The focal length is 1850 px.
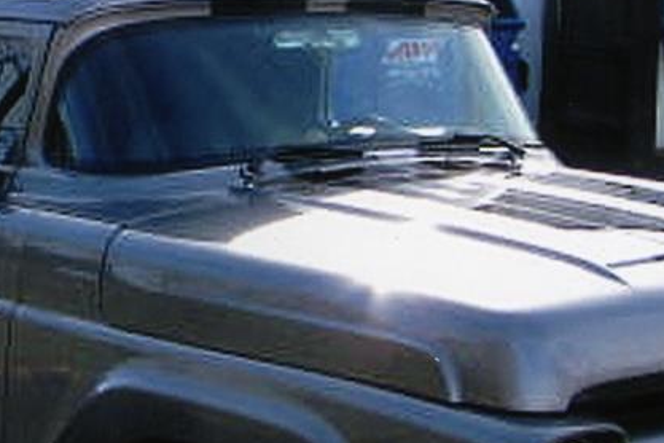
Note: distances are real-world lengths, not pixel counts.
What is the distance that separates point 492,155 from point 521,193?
48 cm

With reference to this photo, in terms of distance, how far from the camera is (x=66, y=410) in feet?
13.5

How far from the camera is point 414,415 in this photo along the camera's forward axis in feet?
11.3

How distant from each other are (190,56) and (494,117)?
1024mm

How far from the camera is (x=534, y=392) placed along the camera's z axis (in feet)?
11.1

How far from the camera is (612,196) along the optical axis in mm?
4628

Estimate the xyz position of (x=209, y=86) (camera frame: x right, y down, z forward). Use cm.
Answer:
(-30, -33, 453)

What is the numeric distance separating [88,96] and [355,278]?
3.61ft

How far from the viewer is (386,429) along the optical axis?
348 cm

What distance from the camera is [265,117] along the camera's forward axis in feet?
14.9

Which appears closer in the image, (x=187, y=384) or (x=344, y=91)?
(x=187, y=384)

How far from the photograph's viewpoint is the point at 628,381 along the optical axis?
3507mm

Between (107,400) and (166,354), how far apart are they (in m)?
0.19

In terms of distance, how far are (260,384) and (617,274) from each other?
738 millimetres

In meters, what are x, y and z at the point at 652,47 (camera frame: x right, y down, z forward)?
(2.23, -1.21, 13.12)

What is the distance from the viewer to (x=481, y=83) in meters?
5.24

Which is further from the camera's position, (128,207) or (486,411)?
(128,207)

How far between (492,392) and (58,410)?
3.88 feet

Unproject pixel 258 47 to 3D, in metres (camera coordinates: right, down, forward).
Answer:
(-0.18, -0.44, 4.64)

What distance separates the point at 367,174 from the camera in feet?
15.0

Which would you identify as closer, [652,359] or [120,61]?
[652,359]
